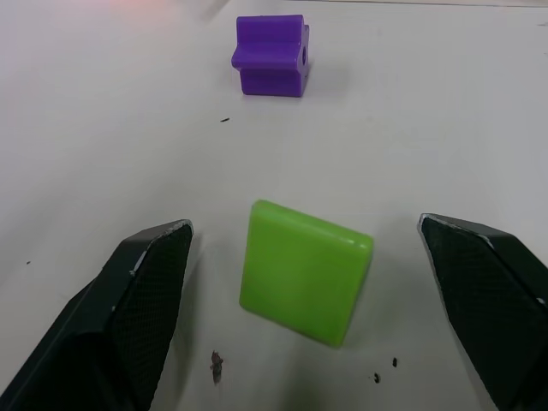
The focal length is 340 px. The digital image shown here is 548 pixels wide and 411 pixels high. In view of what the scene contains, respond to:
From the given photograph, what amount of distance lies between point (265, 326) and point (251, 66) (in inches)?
4.07

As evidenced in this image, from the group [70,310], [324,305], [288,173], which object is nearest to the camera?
[70,310]

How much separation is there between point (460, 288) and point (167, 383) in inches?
2.96

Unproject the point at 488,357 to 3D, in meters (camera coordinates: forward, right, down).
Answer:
(0.069, 0.045, 0.032)

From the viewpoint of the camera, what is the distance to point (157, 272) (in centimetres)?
7.4

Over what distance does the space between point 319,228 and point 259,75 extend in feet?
0.306

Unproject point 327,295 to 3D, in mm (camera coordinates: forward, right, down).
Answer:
(80, 13, 22)

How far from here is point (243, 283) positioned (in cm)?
8.8

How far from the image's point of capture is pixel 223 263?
10.2 centimetres

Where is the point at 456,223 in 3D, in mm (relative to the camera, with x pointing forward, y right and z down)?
(85, 47, 5)

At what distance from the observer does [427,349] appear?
0.084 meters

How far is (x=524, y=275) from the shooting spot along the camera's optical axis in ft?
0.204

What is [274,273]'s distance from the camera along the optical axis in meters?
0.083

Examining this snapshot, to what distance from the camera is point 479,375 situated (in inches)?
3.01

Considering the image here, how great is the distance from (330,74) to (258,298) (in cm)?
11.7

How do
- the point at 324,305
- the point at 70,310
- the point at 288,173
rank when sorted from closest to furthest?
the point at 70,310 < the point at 324,305 < the point at 288,173

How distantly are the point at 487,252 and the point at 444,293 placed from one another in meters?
0.023

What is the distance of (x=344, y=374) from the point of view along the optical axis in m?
0.082

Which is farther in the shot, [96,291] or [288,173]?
[288,173]

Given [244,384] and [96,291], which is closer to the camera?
[96,291]

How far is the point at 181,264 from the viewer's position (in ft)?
0.310

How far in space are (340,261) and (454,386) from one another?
0.130ft
